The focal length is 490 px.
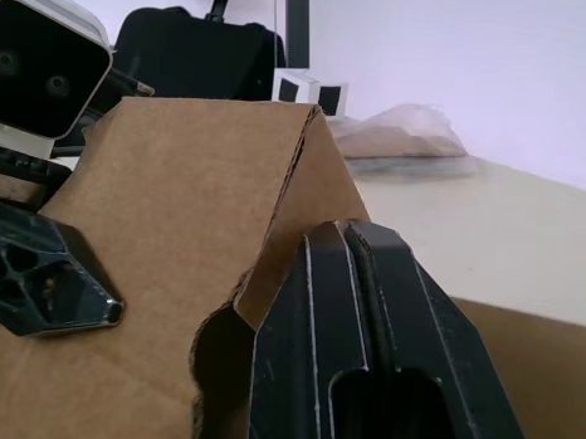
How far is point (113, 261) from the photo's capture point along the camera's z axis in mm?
112

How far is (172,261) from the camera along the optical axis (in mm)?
101

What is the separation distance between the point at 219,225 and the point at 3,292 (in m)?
0.065

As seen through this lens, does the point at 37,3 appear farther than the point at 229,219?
Yes

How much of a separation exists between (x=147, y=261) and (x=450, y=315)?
64mm

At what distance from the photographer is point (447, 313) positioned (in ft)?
0.227

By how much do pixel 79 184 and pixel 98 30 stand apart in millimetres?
70

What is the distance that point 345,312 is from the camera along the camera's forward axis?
68 mm

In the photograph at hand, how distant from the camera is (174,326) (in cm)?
9.3

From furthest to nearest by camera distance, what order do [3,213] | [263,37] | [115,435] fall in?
[263,37] > [3,213] > [115,435]

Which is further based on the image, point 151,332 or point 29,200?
point 29,200

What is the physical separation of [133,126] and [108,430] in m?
0.077

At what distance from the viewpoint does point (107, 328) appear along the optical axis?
0.103 metres

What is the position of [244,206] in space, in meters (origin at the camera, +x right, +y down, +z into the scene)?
(-0.009, -0.002, 0.096)

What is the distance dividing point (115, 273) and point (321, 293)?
57mm

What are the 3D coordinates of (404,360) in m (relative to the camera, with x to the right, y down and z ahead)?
(0.014, 0.017, 0.061)

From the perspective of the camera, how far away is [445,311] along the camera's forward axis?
0.229 ft

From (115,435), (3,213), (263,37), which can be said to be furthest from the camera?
(263,37)

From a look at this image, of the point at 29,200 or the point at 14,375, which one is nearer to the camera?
the point at 14,375

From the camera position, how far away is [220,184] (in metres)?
0.102

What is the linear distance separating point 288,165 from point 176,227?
0.093ft

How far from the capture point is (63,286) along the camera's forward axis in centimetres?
11.1

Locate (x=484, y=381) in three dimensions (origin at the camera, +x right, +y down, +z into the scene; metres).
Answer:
(0.024, 0.020, 0.061)
